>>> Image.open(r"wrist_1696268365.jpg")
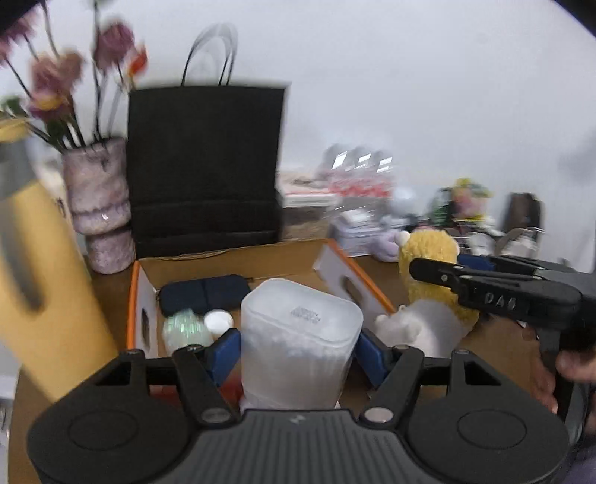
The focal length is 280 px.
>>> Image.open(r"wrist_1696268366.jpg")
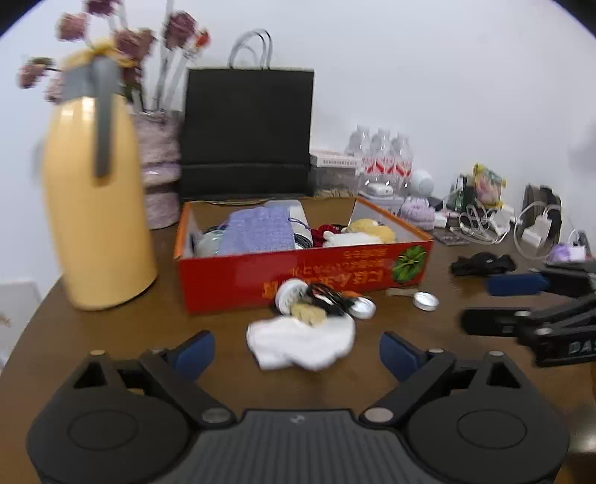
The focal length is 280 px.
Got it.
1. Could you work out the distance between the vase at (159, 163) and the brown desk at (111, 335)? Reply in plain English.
The segment joining the vase at (159, 163) and the brown desk at (111, 335) has a length of 34.4 cm.
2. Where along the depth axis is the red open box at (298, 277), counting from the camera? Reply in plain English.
The z-distance from the camera to the red open box at (298, 277) is 30.6 cm.
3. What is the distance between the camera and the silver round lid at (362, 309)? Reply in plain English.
From where the picture was taken, the silver round lid at (362, 309) is about 30.9 cm away.
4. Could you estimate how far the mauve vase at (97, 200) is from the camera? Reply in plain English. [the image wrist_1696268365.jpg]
The mauve vase at (97, 200) appears at a camera distance of 34.8 cm.
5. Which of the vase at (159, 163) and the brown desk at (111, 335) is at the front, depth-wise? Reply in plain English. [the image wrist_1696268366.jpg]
The nearer to the camera, of the vase at (159, 163) and the brown desk at (111, 335), is the brown desk.
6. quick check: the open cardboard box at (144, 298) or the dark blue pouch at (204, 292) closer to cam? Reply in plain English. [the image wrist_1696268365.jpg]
The open cardboard box at (144, 298) and the dark blue pouch at (204, 292) differ in depth, and the closer of them is the open cardboard box.
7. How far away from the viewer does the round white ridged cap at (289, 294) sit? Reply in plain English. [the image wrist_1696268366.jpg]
Seen from the camera, the round white ridged cap at (289, 294) lies at a depth of 29.0 cm.
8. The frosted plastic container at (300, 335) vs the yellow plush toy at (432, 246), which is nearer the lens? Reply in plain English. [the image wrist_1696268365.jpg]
Checking the frosted plastic container at (300, 335) against the yellow plush toy at (432, 246), the one with less depth is the frosted plastic container.
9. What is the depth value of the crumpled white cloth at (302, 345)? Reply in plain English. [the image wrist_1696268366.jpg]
The depth of the crumpled white cloth at (302, 345) is 24.8 cm.
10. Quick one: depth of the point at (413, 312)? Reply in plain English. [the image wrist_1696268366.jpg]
The point at (413, 312) sits 32.1 cm from the camera.
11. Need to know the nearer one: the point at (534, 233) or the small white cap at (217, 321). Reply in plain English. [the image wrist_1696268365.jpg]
Depth-wise, of the point at (534, 233) and the small white cap at (217, 321), the nearer is the small white cap at (217, 321).
